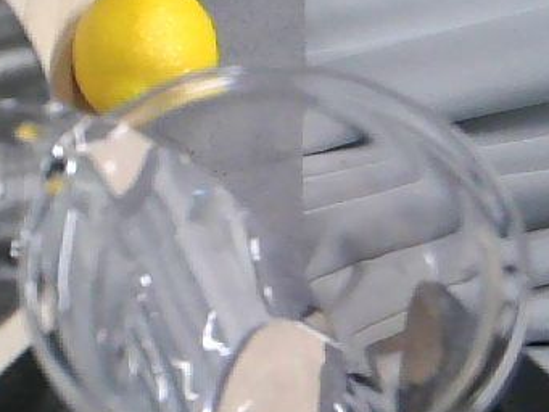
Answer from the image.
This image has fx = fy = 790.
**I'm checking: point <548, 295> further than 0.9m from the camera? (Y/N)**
N.

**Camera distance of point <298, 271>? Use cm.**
I'd say 12.7cm.

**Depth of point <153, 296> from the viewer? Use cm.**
Its depth is about 10.9cm.

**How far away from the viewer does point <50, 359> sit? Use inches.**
3.4in, roughly.

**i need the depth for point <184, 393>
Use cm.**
That's 11.6cm.

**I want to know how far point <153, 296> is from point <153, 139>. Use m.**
About 0.022m, straight-line.

